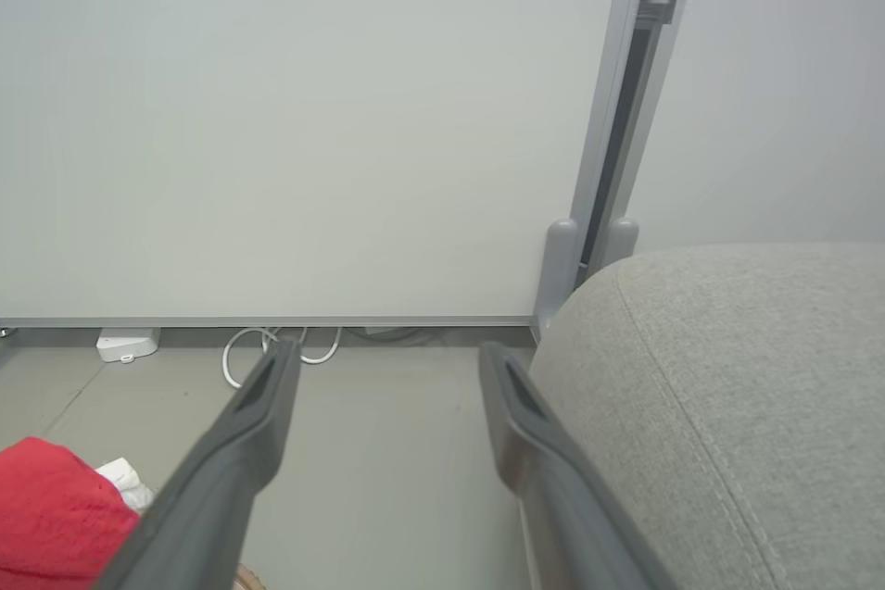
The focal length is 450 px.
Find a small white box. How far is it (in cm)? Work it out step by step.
Location: (125, 344)
Opposite edges: (96, 345), (158, 345)
Apparent span = 158 - 96 = 62 px
True span ~ 10.1 cm
Depth = focal length * true span / apparent span = 450 * 10.1 / 62 = 73.3 cm
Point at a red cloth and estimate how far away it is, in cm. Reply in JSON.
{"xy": [35, 520], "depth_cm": 23.5}
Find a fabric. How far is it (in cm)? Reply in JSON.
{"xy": [760, 373], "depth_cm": 21.3}
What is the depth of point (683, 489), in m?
0.196
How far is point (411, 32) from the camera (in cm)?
48.8
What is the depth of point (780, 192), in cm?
56.6
